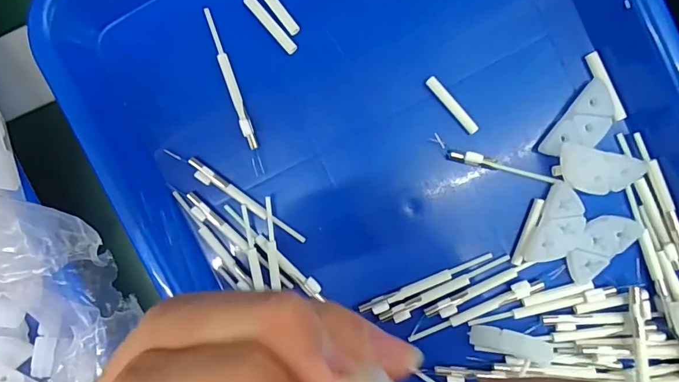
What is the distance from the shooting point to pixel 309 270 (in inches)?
9.00

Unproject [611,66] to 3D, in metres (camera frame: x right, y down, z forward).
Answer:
(0.126, -0.058, 0.221)

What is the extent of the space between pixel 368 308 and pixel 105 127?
6.05 inches

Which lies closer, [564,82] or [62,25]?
[62,25]

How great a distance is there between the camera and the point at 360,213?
9.06 inches

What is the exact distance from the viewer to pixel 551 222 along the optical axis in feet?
0.712

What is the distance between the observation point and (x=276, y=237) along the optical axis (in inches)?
8.92

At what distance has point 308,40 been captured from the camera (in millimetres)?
222

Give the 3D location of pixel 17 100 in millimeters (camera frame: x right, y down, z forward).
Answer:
(-168, -47, 232)

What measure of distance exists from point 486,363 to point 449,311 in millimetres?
33

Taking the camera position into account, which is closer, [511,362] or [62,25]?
[62,25]

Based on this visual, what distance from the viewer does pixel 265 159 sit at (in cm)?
22.6

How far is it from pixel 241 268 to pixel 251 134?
0.068 metres

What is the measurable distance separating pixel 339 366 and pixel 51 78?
0.189 meters

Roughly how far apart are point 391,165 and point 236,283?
9.8 cm

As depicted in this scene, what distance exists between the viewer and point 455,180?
22.7 cm

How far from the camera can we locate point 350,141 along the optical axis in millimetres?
229

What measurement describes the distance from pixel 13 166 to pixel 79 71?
0.170 ft

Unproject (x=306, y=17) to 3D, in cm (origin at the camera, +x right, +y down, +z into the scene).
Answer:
(-1.6, -8.3, 22.1)

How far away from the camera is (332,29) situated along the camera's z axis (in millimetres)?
222
